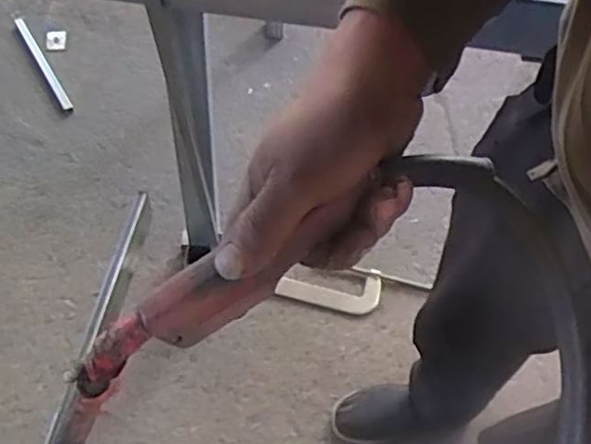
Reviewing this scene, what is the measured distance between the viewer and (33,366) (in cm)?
128.5

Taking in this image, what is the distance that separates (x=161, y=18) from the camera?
0.77m

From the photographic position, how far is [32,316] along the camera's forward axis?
1.34 metres

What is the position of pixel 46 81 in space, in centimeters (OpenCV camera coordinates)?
(-66.0, -37.3, 171.1)

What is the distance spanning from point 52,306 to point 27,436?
0.861 feet

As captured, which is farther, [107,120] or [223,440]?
[107,120]

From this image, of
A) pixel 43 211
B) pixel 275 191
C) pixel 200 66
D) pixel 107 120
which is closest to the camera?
pixel 275 191

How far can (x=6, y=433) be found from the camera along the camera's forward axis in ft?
4.02

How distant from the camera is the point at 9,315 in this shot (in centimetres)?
134.6

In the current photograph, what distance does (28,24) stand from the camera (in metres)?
1.84

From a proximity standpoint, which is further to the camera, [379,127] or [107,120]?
[107,120]

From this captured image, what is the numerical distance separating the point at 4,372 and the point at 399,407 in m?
0.78

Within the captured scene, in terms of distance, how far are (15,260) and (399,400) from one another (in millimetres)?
877

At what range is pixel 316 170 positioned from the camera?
310 millimetres

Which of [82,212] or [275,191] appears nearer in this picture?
[275,191]

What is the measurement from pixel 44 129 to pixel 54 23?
0.41 meters

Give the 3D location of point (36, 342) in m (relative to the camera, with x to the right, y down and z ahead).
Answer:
(-0.528, 0.245, 1.312)

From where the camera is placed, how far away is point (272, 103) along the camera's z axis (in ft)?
5.41

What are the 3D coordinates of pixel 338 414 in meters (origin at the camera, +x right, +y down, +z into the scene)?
(0.080, 0.357, 1.189)

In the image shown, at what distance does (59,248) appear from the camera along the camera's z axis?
4.710ft

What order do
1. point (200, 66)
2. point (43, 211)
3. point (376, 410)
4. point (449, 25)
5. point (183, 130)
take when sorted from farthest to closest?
point (43, 211)
point (376, 410)
point (183, 130)
point (200, 66)
point (449, 25)

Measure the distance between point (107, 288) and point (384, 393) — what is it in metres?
0.84

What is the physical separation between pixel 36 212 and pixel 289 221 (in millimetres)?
1313
